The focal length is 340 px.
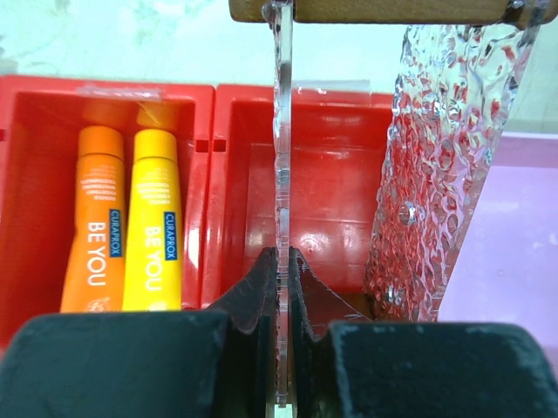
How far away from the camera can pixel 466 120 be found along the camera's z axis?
105mm

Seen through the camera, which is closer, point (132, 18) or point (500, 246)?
point (500, 246)

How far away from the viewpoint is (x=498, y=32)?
0.087m

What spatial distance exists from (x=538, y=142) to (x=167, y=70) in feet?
0.853

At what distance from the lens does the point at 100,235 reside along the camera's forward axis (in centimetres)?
21.9

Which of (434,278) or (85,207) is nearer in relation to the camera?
(434,278)

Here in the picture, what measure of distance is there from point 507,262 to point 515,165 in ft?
0.237

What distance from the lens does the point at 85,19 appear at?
27.3 cm

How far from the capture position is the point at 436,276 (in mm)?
129

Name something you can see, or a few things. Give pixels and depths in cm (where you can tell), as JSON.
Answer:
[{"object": "orange toothpaste", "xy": [94, 222], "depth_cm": 21.9}, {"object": "yellow toothpaste", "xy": [154, 222], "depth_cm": 22.1}, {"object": "clear holder", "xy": [281, 131]}]

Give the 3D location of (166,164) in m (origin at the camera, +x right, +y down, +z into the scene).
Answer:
(-0.081, -0.034, 0.232)

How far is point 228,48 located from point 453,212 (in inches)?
8.89

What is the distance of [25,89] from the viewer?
0.185 m

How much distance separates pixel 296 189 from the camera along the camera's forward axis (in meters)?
0.257

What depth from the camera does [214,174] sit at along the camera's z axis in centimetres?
18.1

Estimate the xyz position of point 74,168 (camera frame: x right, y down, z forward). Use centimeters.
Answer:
(-14.9, -3.2, 23.9)

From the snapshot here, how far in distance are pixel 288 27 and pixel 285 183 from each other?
0.039m

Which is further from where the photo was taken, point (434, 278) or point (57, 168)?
point (57, 168)
